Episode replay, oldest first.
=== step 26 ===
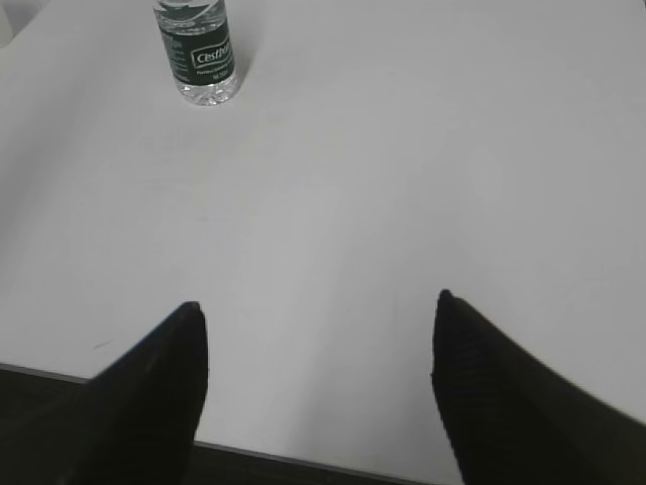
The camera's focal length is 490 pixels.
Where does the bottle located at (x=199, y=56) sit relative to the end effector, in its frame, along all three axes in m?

left: 0.100 m, up: 0.026 m, forward: 0.366 m

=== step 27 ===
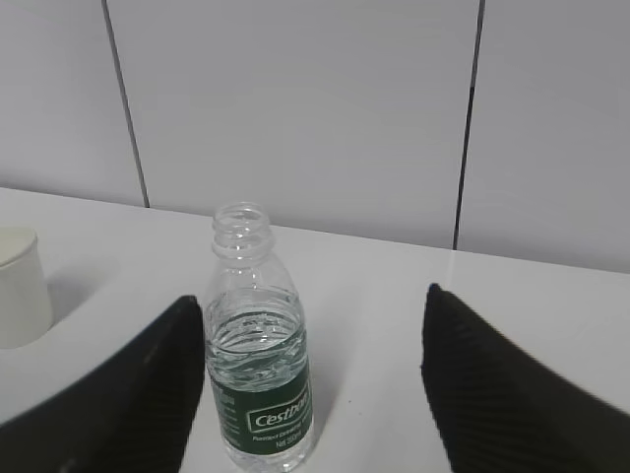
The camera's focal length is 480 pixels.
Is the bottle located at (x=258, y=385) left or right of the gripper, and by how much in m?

left: 0.028 m

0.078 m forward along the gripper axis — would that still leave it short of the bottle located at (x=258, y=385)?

yep

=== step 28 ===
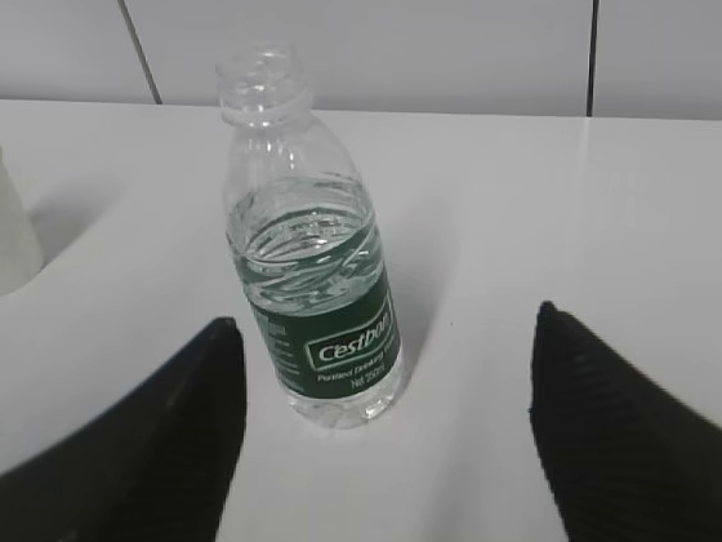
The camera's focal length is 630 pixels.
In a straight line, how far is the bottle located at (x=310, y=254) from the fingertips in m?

0.122 m

